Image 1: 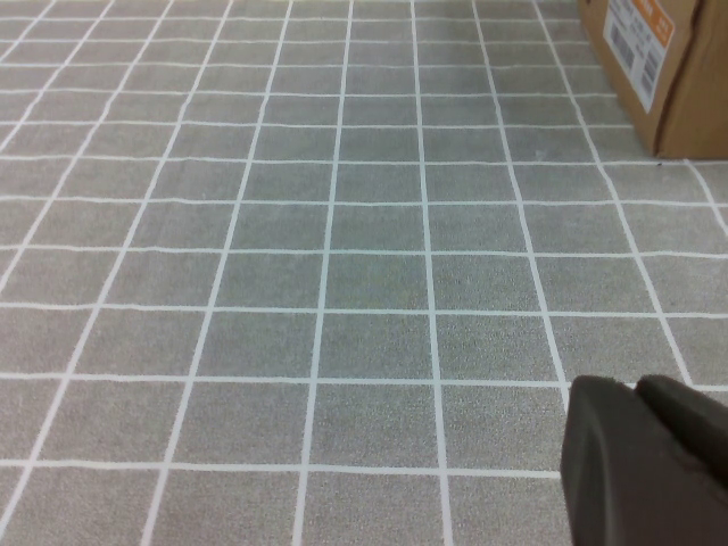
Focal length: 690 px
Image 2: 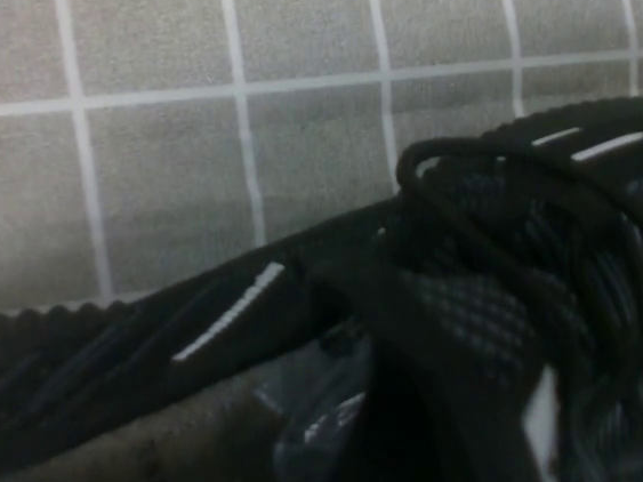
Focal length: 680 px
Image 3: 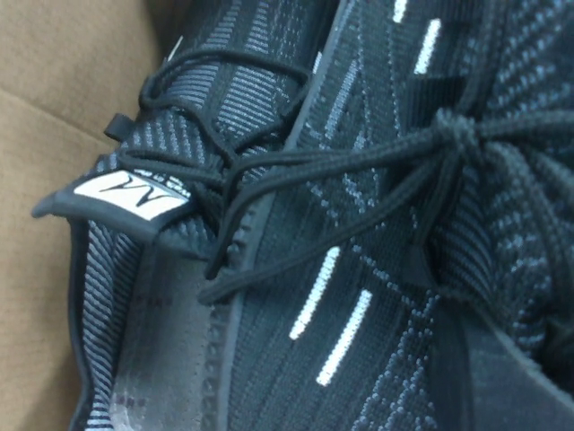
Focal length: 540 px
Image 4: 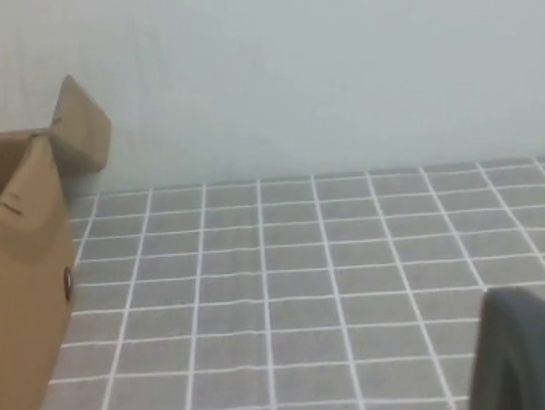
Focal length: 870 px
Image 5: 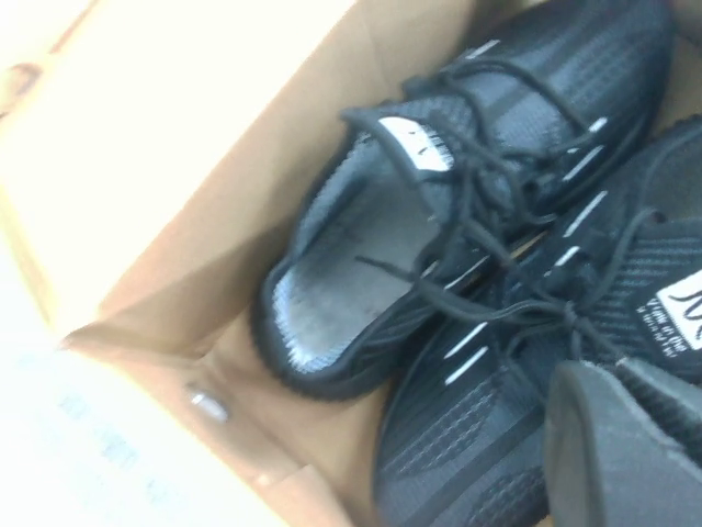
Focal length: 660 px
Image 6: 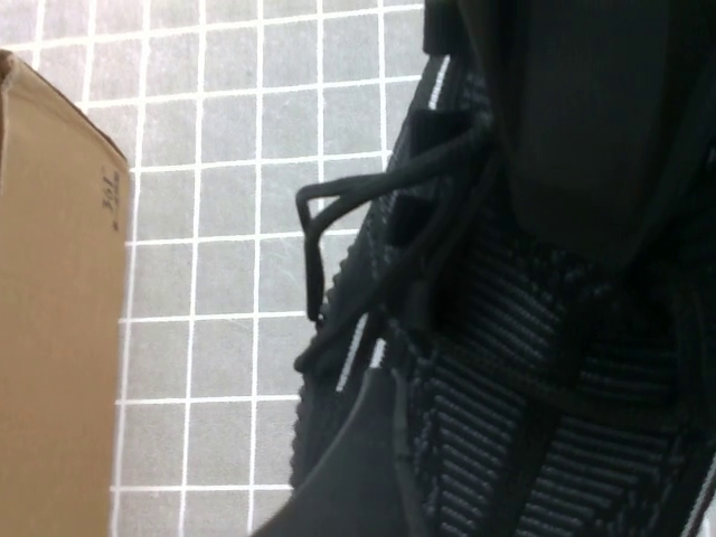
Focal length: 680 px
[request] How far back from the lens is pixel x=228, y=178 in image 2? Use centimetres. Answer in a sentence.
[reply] It's about 17.1 centimetres away.
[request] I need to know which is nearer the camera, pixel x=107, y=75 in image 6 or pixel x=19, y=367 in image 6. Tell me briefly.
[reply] Pixel x=19, y=367 in image 6, by the look of it.
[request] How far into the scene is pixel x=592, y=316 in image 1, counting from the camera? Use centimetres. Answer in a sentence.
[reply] The camera is 27.6 centimetres from pixel x=592, y=316 in image 1.
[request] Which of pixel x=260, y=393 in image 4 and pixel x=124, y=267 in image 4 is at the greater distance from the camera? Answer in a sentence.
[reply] I'd go with pixel x=124, y=267 in image 4.
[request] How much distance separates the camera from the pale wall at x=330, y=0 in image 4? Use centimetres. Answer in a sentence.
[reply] That's 72.8 centimetres.
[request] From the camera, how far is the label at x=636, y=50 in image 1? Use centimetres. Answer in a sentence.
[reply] The camera is 35.6 centimetres from the label at x=636, y=50 in image 1.
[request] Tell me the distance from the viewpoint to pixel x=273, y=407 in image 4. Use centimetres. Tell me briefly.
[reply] 49.0 centimetres, roughly.
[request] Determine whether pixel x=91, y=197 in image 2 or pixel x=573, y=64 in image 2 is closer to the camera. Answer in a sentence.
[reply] Pixel x=91, y=197 in image 2 is the nearer one.
